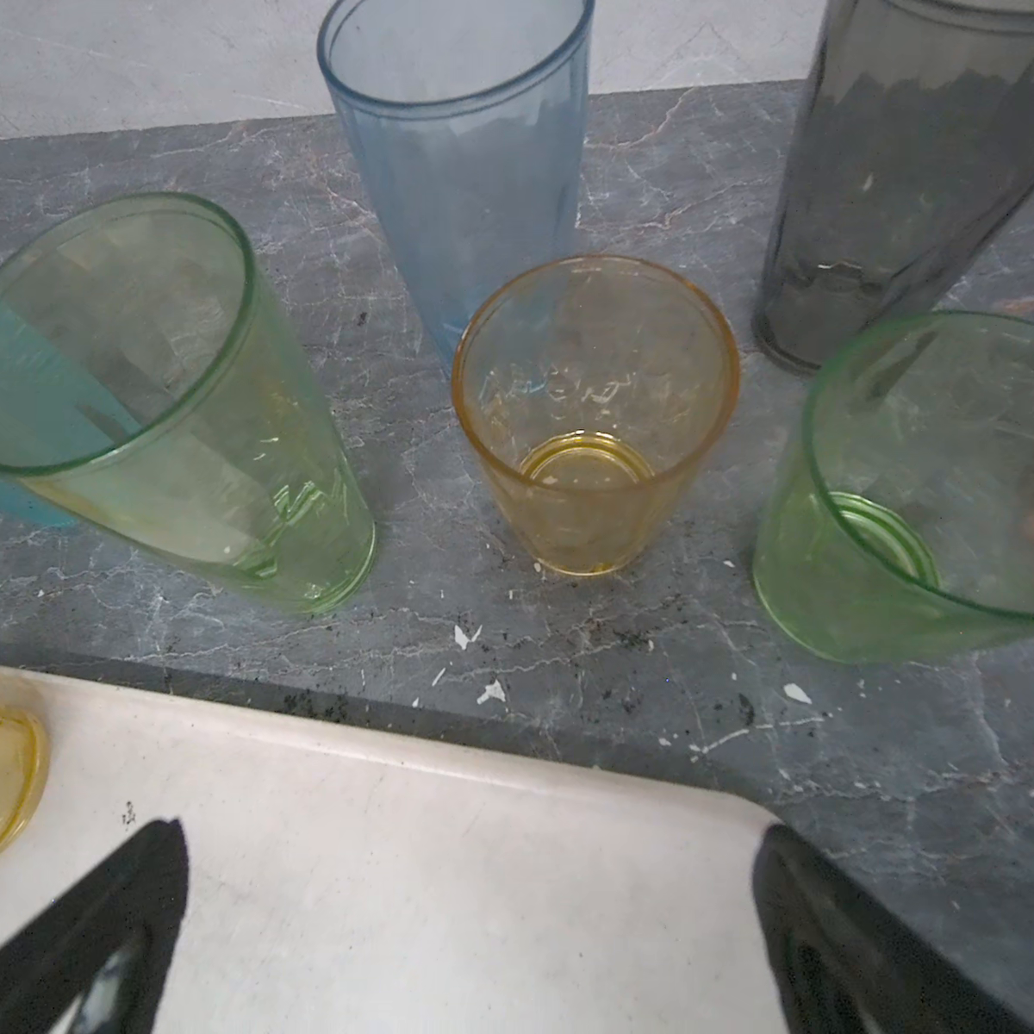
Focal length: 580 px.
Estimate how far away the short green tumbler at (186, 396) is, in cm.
13.6
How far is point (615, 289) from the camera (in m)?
0.19
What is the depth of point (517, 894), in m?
0.20
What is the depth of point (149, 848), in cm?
9.0
